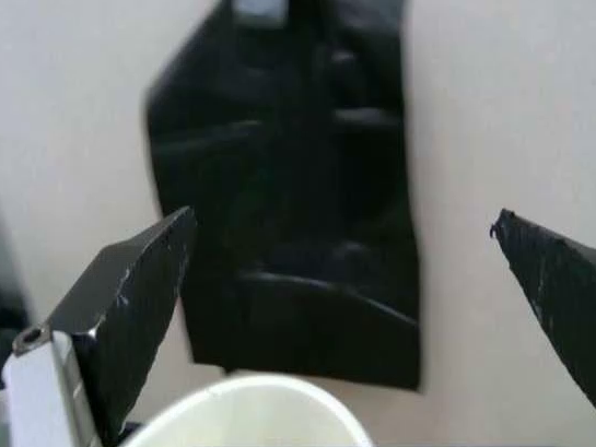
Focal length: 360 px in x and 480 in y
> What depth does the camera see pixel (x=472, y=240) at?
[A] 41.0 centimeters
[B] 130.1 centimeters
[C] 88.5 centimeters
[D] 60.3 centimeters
A
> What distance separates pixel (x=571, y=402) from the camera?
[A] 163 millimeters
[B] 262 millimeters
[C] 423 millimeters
C
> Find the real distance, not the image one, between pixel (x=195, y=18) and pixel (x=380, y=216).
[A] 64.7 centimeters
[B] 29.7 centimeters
B
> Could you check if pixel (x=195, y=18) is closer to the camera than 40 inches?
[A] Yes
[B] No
A
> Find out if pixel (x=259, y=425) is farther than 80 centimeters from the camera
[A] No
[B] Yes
A
